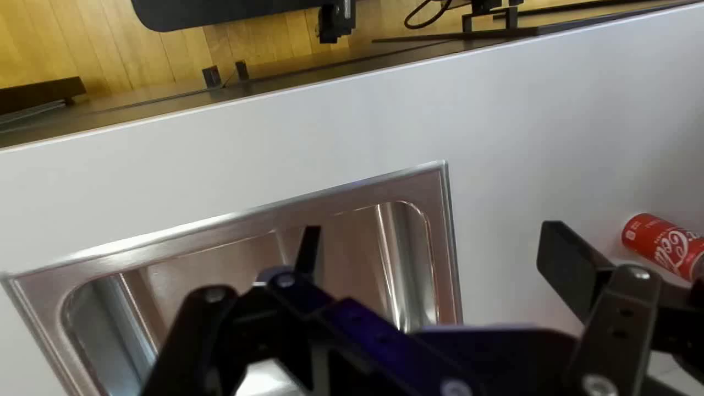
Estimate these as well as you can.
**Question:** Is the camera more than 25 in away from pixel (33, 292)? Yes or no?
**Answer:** No.

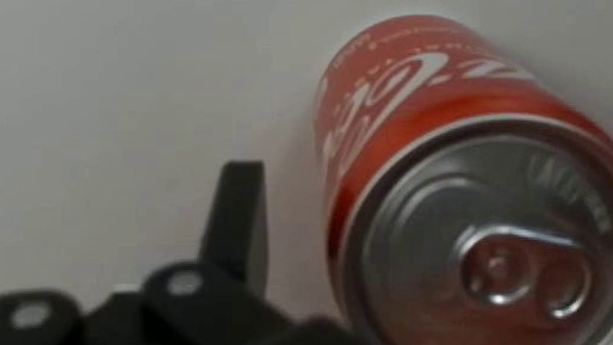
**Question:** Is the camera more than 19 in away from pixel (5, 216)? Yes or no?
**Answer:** No.

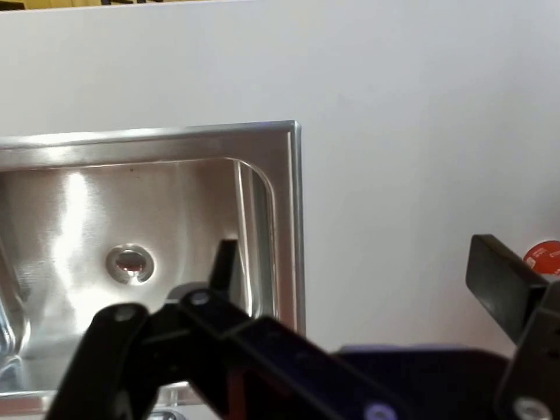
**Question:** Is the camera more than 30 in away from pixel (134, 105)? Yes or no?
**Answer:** No.

